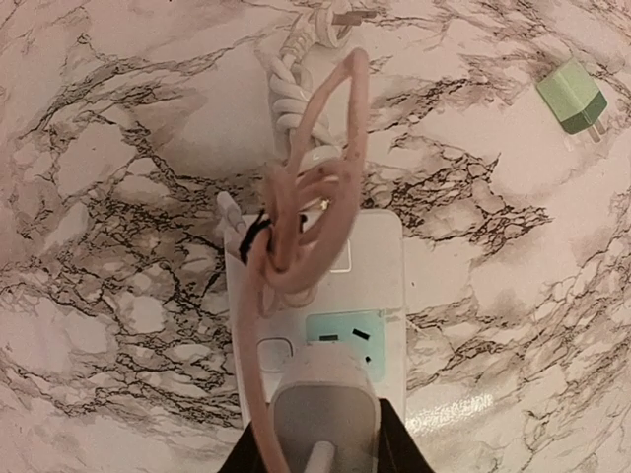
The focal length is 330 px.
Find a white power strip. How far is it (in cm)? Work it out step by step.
Location: (358, 305)
Endpoints: (275, 314), (404, 314)
Apparent size = 404 - 275 = 129 px
Real size ≈ 5.7 cm
Distance = focal length * real size / apparent size = 330 * 5.7 / 129 = 14.6 cm
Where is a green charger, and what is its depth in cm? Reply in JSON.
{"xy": [570, 93], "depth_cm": 16.4}
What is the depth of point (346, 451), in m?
0.069
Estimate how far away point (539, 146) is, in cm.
18.7
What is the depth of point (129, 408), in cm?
15.9
